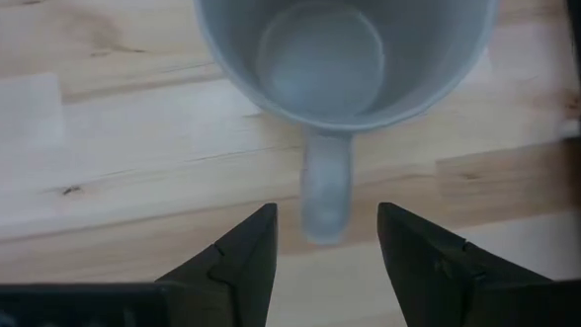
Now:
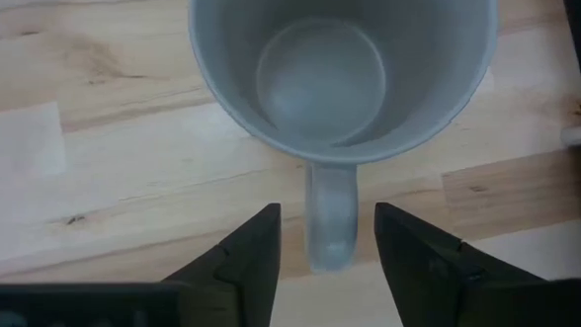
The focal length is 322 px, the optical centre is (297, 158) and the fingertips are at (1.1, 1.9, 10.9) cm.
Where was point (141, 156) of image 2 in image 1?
[141, 130]
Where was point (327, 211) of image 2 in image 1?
[321, 180]
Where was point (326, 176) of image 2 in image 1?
[322, 143]
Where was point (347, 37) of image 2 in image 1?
[347, 19]
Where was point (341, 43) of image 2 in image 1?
[343, 26]
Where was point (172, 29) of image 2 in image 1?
[177, 4]
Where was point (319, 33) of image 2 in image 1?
[322, 15]
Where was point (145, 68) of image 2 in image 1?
[149, 43]
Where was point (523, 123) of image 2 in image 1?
[518, 115]
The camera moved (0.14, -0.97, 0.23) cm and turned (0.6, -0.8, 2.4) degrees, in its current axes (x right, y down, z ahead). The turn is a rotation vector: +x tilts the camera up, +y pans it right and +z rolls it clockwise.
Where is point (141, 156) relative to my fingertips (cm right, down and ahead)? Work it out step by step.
Match in image 1: (141, 130)
Lens distortion: small
With the camera's turn undone = (141, 130) rotated by (-0.6, 0.8, -2.4) degrees = (146, 140)
Parallax in y = 140 - 156 = -16 px
Pixels from centre = 140 - 158 = -18 px
Depth = (focal length * move down - pixels from centre * move ahead) / parallax = (322 * (-0.97) - (-18) * 0.23) / (-16) = (-312.34 - (-4.14)) / (-16) = -308.2 / (-16) = 19.3 cm
Right of the camera = (x - centre x) * depth / focal length = (141 - 297) * 19.3 / 322 = -9.4 cm
Down from the camera = (y - centre y) * depth / focal length = (156 - 158) * 19.3 / 322 = -0.1 cm
Offset = (right, down, depth) - fingertips = (-9.4, -0.1, 19.3) - (1.1, 1.9, 10.9) = (-10.5, -2.0, 8.4) cm
Between the fingers? no
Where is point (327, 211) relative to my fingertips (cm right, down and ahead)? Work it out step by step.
Match in image 1: (321, 180)
Lens distortion: small
With the camera's turn undone = (321, 180) rotated by (-0.6, 0.8, -2.4) degrees = (327, 182)
Parallax in y = 182 - 211 = -29 px
Pixels from centre = 182 - 158 = 24 px
Depth = (focal length * move down - pixels from centre * move ahead) / parallax = (322 * (-0.97) - 24 * 0.23) / (-29) = (-312.34 - 5.52) / (-29) = -317.86 / (-29) = 11.0 cm
Right of the camera = (x - centre x) * depth / focal length = (327 - 297) * 11.0 / 322 = 1.0 cm
Down from the camera = (y - centre y) * depth / focal length = (211 - 158) * 11.0 / 322 = 1.8 cm
Offset = (right, down, depth) - fingertips = (1.0, 1.8, 11.0) - (1.1, 1.9, 10.9) = (-0.1, -0.1, 0.1) cm
Between the fingers? yes
